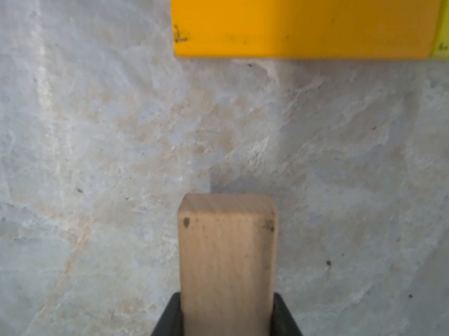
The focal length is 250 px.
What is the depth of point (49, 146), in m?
0.091
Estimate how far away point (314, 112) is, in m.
0.105
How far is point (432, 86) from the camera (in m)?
0.111
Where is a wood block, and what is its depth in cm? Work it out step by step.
Position in the image: (228, 224)
Edges: (181, 291), (273, 291)
Span in pixels = 273 − 181 = 92 px
Physical span ≈ 2.8 cm
Depth = focal length × physical span / span in pixels = 250 × 2.8 / 92 = 7.6 cm
